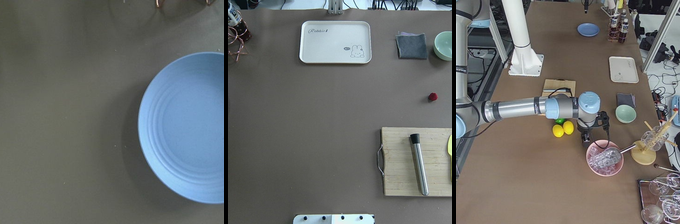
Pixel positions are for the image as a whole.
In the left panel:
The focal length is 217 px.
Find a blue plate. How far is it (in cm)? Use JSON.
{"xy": [197, 126], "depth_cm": 33.4}
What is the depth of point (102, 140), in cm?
32.7
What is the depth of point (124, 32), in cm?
34.2
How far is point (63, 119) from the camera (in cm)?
32.7
